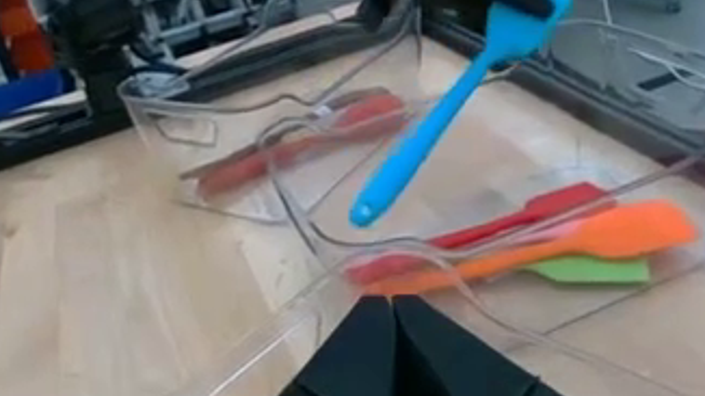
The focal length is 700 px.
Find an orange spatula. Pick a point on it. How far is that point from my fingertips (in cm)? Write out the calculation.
Where the fingertips would meet: pixel (384, 320), depth: about 10.9 cm
Orange spatula: pixel (643, 228), depth: about 42.7 cm
Ahead = object depth - fingertip depth = 42.7 - 10.9 = 31.8 cm
Right of the fingertips: about 19.1 cm
Down from the fingertips: about -0.2 cm
Total distance = sqrt(ahead^2 + right^2 + down^2) = sqrt(31.8^2 + 19.1^2 + (-0.2)^2) = 37.1 cm
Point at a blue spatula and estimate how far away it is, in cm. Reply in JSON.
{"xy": [517, 33], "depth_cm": 41.4}
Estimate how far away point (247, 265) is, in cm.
50.4
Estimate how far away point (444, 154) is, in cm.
58.0
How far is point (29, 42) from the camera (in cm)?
252.1
